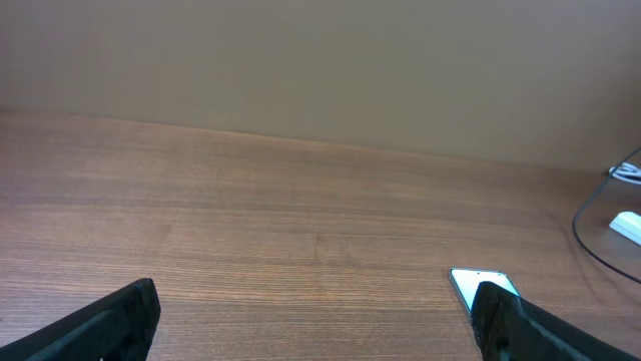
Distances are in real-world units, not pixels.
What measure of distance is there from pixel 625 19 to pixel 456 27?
1.031 feet

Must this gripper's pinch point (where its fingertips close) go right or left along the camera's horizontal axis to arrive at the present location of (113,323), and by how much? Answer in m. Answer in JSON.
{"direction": "left", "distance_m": 0.047}

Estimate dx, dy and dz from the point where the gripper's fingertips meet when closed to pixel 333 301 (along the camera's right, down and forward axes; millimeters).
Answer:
(12, 81, 214)

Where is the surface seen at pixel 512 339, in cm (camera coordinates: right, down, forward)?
(4.7, 3.8, 7.8)

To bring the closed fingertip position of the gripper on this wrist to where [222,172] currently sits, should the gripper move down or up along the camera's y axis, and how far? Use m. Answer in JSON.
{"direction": "up", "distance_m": 0.046}

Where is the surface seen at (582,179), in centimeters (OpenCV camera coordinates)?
(56.9, -0.3, 70.0)

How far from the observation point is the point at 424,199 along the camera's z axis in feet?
1.664

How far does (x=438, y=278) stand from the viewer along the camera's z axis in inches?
14.19

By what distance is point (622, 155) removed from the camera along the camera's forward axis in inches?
29.20

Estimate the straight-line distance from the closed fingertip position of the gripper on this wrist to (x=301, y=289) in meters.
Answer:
0.232

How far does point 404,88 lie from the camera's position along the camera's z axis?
602 mm

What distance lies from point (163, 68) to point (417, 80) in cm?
44.3

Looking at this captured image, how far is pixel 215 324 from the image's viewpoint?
0.269 meters

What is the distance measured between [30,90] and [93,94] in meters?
0.097

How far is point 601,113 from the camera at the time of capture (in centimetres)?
67.7

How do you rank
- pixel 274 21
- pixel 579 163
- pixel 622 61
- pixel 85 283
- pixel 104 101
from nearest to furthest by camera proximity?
1. pixel 85 283
2. pixel 274 21
3. pixel 104 101
4. pixel 622 61
5. pixel 579 163

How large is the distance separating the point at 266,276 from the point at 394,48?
44.2 cm

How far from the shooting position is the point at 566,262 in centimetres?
42.7

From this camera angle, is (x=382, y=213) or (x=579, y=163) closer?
(x=382, y=213)

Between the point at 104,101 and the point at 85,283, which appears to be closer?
the point at 85,283

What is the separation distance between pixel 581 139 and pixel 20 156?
1.011 meters

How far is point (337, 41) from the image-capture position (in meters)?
0.547

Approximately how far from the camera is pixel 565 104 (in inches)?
25.80

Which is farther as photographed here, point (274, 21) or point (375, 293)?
point (274, 21)

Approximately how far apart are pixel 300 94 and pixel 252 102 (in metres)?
0.088

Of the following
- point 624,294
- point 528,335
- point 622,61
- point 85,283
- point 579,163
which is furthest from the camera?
point 579,163

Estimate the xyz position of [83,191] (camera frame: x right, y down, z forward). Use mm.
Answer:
(-287, 12, 389)
